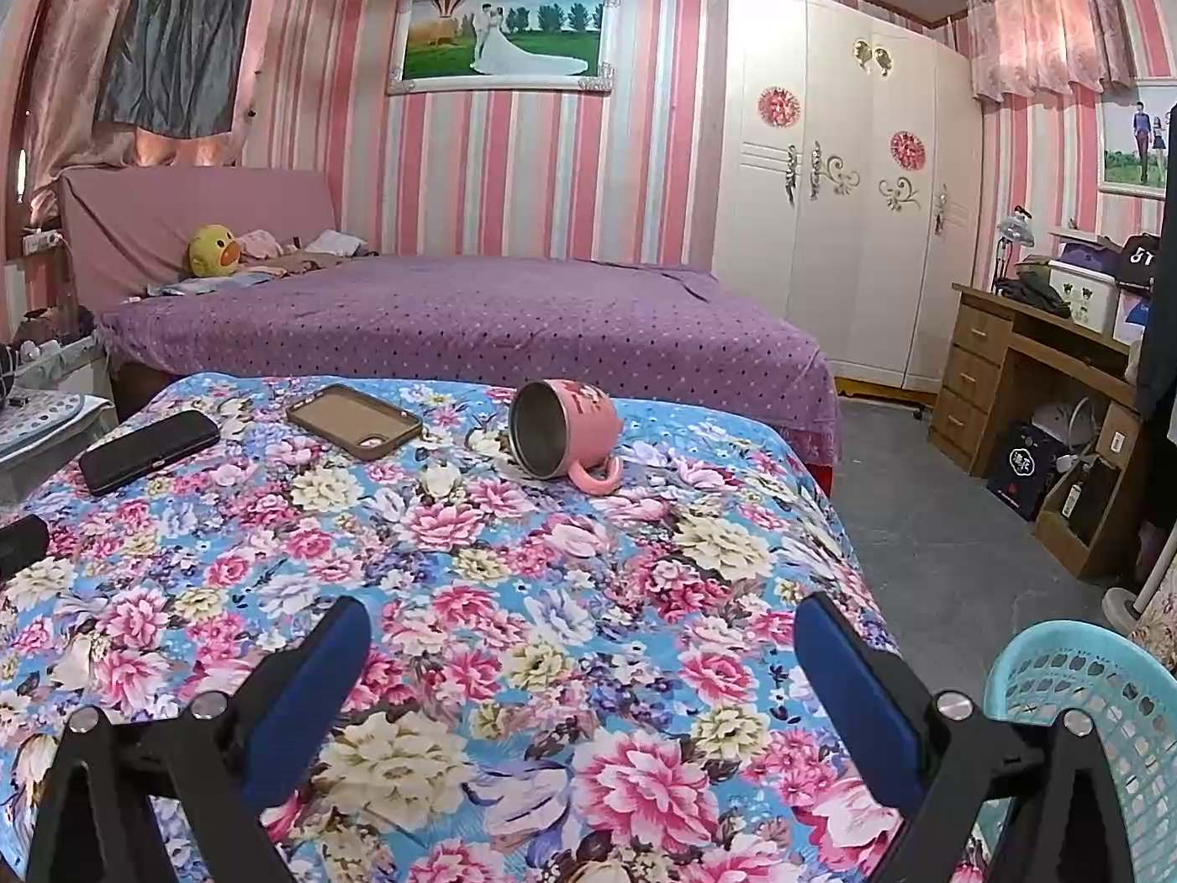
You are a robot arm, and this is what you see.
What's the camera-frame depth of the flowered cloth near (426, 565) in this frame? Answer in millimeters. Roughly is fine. 300 mm
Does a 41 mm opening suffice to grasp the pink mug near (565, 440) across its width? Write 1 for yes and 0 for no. 0
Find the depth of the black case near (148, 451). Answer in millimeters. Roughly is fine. 358 mm
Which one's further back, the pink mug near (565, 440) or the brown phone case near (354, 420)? The brown phone case
